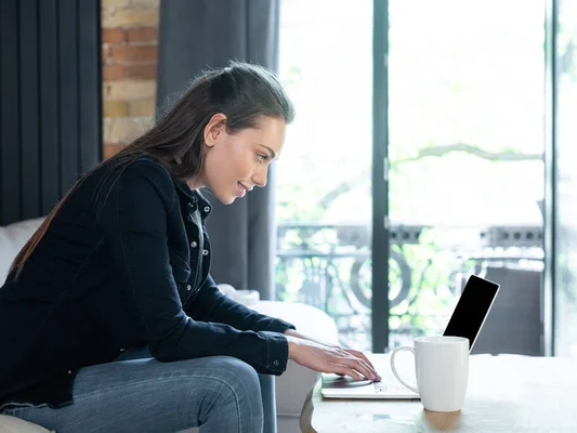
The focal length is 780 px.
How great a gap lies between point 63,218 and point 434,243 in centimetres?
277

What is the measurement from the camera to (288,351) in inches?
52.0

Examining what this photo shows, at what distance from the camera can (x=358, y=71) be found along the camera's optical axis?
3623 mm

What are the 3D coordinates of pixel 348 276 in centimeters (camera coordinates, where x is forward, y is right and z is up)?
(390, 30, -30)

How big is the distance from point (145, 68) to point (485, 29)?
1619 millimetres

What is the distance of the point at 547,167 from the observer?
11.4ft

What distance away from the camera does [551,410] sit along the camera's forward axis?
1.16 m

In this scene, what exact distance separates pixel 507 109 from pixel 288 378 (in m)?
2.13

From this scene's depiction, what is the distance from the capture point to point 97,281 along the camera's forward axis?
1334 mm

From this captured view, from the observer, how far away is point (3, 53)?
133 inches

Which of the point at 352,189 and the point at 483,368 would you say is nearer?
the point at 483,368

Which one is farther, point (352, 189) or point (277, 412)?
point (352, 189)

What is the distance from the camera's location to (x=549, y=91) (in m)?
3.41

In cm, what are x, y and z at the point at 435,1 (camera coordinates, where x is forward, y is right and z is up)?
(366, 69, 101)

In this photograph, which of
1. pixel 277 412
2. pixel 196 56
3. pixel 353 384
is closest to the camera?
pixel 353 384

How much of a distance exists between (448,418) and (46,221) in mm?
752

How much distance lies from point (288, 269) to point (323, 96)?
2.84 feet

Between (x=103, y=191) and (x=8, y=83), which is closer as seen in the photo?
(x=103, y=191)

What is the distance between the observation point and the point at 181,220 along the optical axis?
4.54 feet

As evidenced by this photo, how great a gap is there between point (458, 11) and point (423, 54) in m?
0.27

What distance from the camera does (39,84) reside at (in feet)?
11.1

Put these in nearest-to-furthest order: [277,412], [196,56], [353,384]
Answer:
[353,384] < [277,412] < [196,56]

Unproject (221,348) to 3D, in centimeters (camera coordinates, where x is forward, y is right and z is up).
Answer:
(130, -11, -22)
